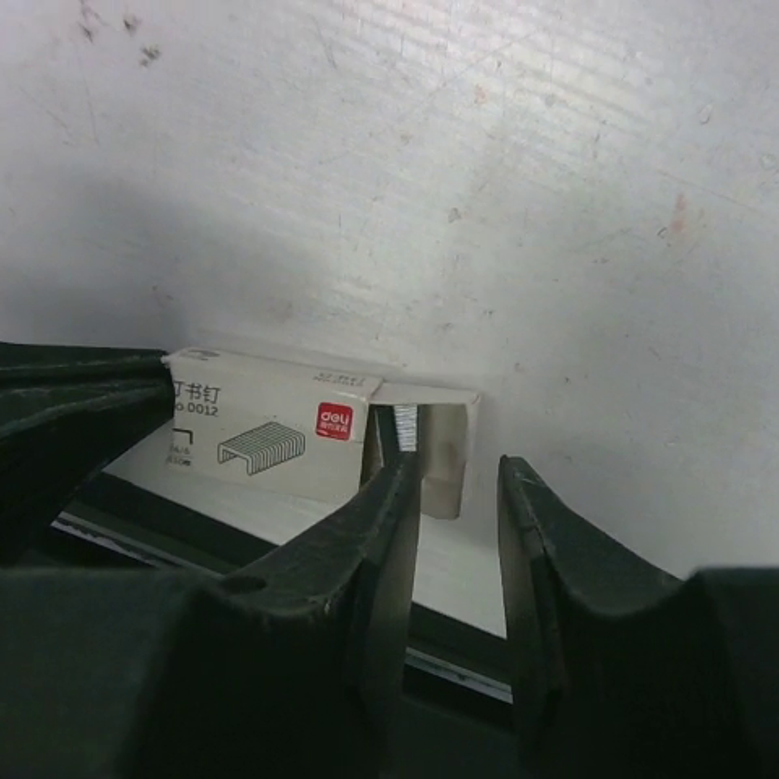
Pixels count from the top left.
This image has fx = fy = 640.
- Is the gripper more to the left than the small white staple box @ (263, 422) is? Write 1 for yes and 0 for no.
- 0
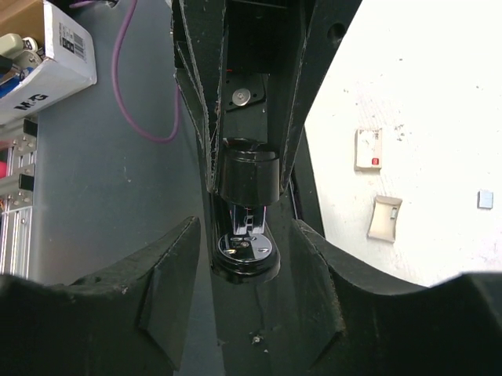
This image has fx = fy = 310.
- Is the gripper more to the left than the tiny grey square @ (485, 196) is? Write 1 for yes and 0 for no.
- 1
